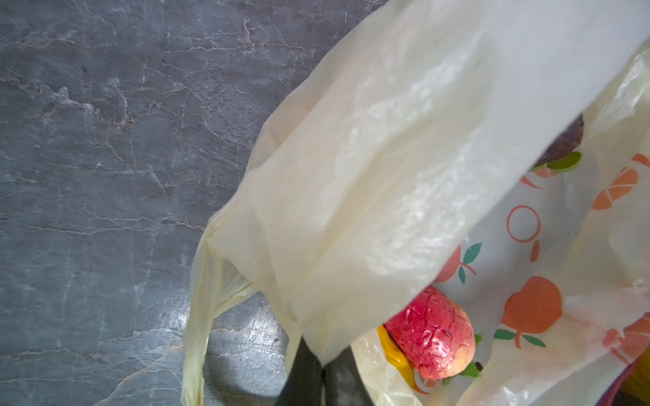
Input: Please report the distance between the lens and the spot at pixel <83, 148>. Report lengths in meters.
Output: 0.130 meters
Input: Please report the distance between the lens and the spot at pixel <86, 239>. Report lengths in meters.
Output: 0.128 meters
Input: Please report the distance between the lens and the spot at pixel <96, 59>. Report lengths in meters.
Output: 0.134 meters
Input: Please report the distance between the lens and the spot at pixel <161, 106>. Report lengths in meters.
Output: 0.141 meters
